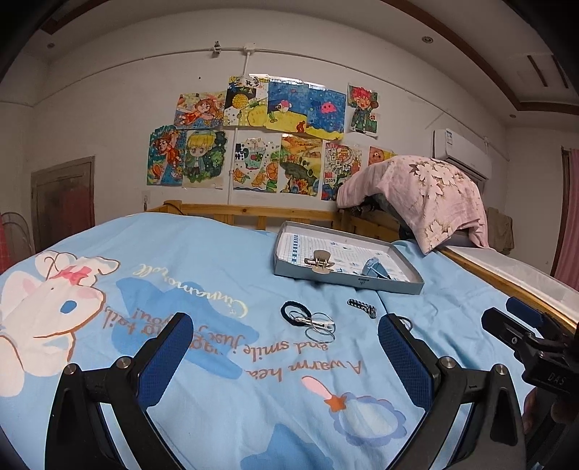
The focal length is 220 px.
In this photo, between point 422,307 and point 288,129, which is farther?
point 288,129

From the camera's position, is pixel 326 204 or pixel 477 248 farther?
pixel 326 204

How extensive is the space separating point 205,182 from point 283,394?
1.252m

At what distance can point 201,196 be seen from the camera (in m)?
1.234

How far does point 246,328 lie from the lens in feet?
0.995

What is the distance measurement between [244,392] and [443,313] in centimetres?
37.2

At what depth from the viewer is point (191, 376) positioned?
7.15 inches

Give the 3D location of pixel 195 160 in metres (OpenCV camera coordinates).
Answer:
(-0.538, -0.542, 1.161)

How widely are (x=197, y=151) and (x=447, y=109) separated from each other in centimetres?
207.0

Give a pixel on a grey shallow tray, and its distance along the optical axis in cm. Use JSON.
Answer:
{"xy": [398, 286], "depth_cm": 43.9}

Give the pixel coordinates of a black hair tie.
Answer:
[294,313]

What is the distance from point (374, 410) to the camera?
168 mm

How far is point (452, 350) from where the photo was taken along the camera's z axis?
0.823ft

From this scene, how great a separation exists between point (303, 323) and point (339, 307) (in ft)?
0.270

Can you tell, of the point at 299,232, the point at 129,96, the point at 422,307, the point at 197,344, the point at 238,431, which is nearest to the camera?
the point at 238,431

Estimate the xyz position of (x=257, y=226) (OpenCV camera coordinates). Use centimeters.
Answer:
(-17.1, -14.9, 131.0)

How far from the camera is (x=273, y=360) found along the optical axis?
25.2cm

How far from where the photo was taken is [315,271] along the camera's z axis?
41.6cm

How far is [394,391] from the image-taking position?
19.1cm

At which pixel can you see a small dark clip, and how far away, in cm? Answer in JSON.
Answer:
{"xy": [363, 307], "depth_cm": 38.0}
